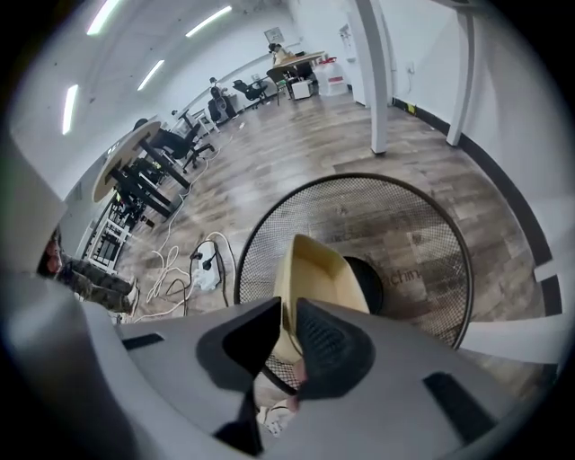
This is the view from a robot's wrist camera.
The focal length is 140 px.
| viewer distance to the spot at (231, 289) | 0.456 m |
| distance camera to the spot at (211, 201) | 0.842 m |
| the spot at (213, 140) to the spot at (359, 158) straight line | 3.256 m |
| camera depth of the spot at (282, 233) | 0.485 m |
